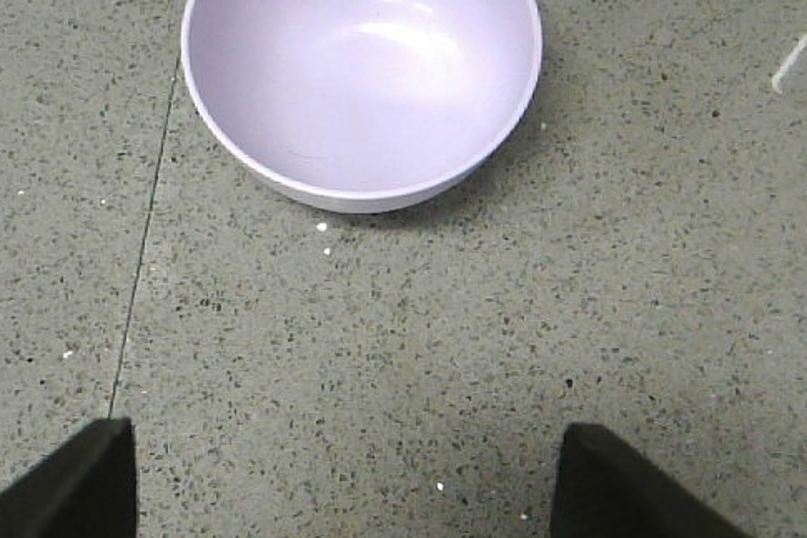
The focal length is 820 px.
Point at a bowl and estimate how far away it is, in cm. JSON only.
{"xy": [361, 35], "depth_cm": 35.8}
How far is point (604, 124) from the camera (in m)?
0.36
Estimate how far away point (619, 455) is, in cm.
10.5
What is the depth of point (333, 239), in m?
0.34
